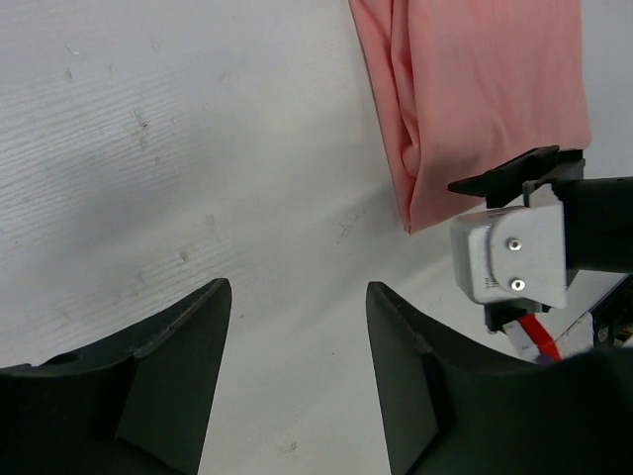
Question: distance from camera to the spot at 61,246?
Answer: Looks like 22.0 centimeters.

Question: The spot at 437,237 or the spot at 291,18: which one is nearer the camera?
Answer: The spot at 291,18 is closer to the camera.

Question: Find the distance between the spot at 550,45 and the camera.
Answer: Depth: 36.0 centimeters.

